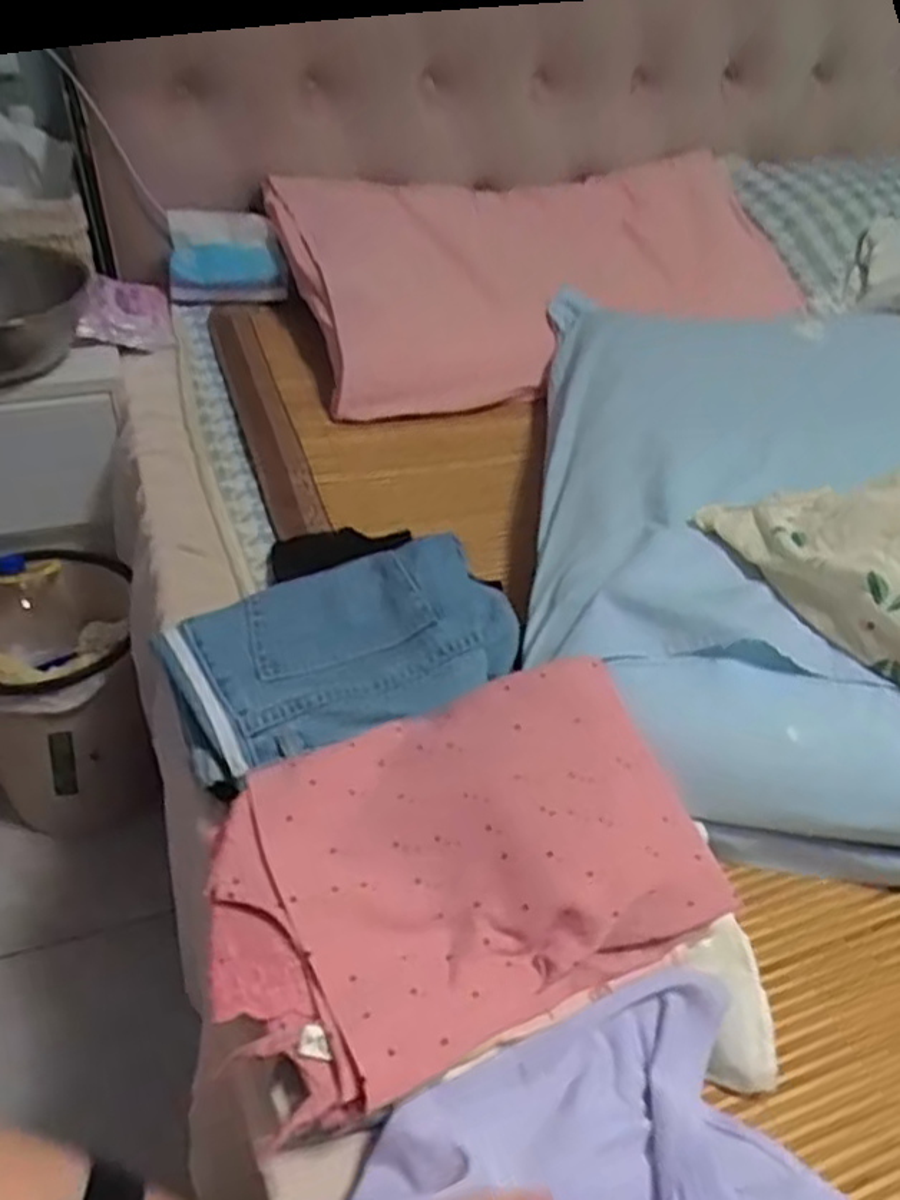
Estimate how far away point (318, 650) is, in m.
0.617
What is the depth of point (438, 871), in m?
0.475
